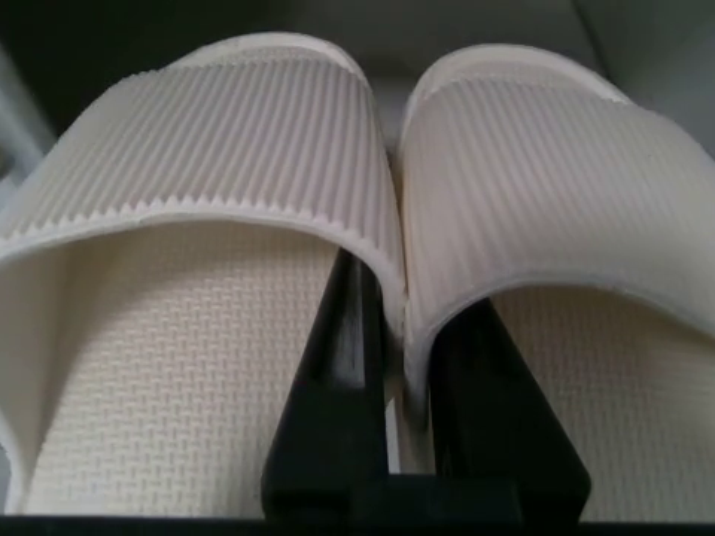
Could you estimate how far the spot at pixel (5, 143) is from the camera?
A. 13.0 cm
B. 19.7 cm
B
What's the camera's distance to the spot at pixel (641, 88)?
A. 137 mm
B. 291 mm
B
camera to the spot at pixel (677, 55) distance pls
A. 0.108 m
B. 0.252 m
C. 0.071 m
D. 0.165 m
B
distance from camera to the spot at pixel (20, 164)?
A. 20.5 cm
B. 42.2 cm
A
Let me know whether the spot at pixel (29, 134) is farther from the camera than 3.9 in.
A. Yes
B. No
A
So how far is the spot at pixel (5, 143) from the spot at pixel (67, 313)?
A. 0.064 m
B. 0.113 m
B
